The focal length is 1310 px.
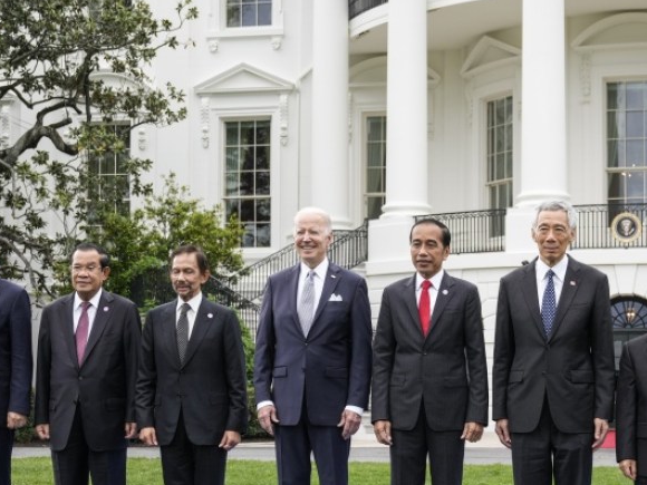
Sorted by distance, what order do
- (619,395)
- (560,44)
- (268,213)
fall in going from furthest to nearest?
(268,213), (560,44), (619,395)

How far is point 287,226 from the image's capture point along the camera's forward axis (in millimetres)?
29085

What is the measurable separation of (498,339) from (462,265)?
1635 cm

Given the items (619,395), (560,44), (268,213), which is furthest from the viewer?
(268,213)

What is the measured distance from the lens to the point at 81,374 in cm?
772

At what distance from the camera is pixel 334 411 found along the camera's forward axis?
288 inches

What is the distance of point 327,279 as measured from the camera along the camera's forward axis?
7485mm

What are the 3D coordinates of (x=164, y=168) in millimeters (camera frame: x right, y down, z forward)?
(-3603, -1659, 29851)

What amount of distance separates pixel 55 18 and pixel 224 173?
782cm

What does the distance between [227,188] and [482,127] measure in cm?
610

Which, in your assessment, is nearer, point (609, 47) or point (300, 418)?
point (300, 418)

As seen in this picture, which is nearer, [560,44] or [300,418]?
[300,418]

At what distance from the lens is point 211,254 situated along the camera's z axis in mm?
24285

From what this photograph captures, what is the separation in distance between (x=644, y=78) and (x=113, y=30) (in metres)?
10.3

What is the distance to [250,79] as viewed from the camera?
1169 inches

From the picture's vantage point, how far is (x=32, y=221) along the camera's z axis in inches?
961

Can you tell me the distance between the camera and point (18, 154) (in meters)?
24.1

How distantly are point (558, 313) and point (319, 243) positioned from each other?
4.63 ft

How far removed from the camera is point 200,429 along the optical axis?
7.43m

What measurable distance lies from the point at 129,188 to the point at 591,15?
10.1 m

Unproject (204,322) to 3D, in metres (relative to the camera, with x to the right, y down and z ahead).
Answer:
(-0.69, 0.47, 7.64)

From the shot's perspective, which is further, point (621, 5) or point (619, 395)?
point (621, 5)

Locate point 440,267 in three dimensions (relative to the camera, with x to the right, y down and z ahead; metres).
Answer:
(0.66, 0.14, 7.33)
